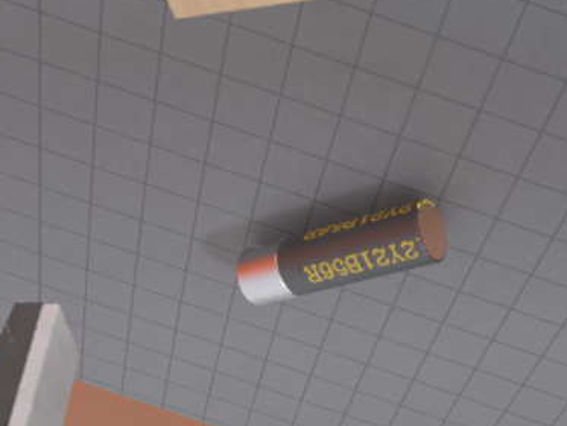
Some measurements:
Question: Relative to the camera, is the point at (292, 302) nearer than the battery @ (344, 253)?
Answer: no

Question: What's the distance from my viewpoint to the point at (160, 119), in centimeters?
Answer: Maybe 22.0 centimeters.

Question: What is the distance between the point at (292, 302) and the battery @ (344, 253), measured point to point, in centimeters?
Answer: roughly 4.1 centimeters

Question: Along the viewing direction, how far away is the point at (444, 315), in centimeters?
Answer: About 23.8 centimeters from the camera.

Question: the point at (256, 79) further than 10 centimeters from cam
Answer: yes

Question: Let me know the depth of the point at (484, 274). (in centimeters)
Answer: Maybe 22.5 centimeters.

